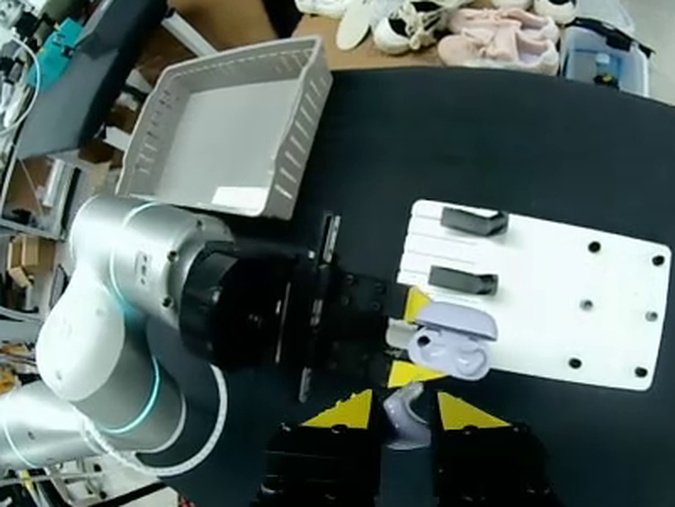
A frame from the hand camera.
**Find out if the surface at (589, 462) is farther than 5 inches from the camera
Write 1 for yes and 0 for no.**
1

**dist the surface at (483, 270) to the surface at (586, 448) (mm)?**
roughly 234 millimeters

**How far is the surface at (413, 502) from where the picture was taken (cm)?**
That's 33.1 centimeters.

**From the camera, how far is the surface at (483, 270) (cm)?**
It's 33.8 centimeters away.

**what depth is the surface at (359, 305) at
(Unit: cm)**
Around 22.3 centimeters.

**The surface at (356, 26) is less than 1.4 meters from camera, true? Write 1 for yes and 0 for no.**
1

